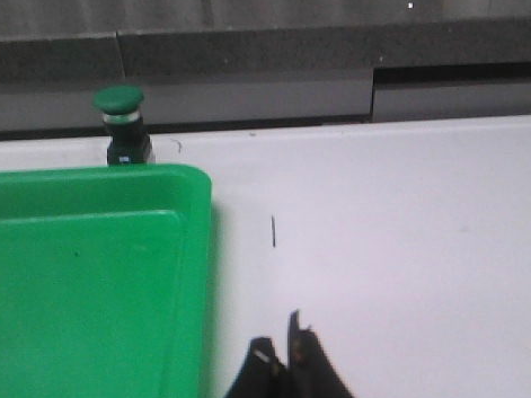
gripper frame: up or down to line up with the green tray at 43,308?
Move down.
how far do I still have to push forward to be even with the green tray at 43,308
Around 19.6 centimetres to go.
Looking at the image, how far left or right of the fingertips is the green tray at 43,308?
Something like 14.3 centimetres left.
